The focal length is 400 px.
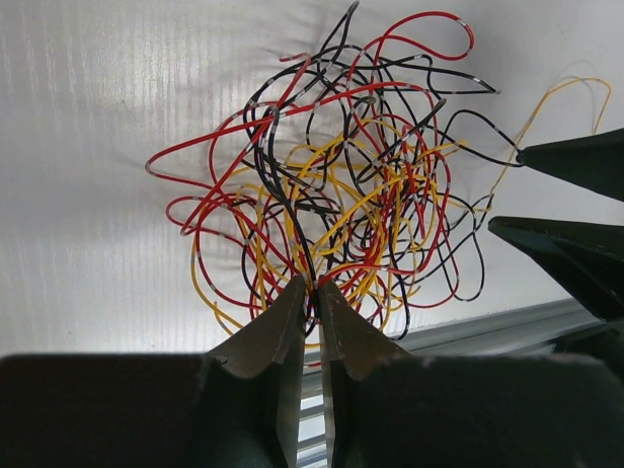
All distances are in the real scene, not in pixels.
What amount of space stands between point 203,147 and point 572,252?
0.19m

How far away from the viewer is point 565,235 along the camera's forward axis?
20.0cm

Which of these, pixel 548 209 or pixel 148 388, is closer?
pixel 148 388

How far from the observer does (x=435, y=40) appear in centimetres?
22.1

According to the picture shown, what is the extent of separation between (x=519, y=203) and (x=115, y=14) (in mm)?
297

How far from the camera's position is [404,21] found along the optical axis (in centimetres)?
20.4

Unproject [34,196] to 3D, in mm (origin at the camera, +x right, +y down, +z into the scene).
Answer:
(-110, -15, 153)

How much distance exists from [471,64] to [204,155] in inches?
6.77

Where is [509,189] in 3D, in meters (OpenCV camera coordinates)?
(0.149, -0.033, 0.303)

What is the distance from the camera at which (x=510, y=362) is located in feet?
0.10

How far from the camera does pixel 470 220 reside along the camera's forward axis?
29.3 centimetres

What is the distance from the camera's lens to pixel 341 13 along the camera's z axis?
0.620ft

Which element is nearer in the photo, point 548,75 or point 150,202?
point 150,202

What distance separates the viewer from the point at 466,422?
0.093 feet

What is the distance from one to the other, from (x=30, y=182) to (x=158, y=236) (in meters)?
0.05

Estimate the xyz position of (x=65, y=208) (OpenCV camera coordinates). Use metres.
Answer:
(-0.102, -0.011, 0.160)

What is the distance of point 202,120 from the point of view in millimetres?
174

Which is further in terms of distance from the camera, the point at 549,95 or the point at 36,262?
the point at 549,95

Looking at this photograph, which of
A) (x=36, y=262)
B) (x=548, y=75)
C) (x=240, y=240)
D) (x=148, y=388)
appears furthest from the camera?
(x=548, y=75)

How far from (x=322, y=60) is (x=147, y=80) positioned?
8.2 cm

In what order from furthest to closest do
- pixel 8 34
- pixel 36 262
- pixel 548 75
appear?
pixel 548 75
pixel 36 262
pixel 8 34

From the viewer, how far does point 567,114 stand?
1.002 ft
